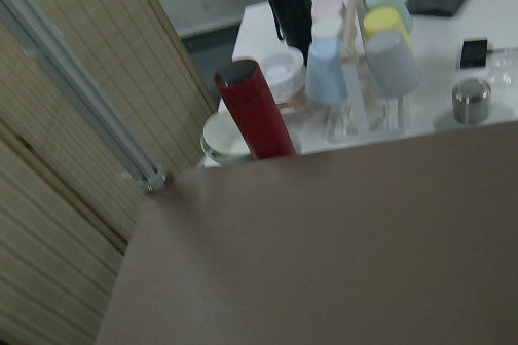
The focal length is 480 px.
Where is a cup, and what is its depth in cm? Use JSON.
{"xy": [324, 86], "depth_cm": 74.0}
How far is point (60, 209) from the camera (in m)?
1.070
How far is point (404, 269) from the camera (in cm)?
50.3
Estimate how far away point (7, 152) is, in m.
0.955
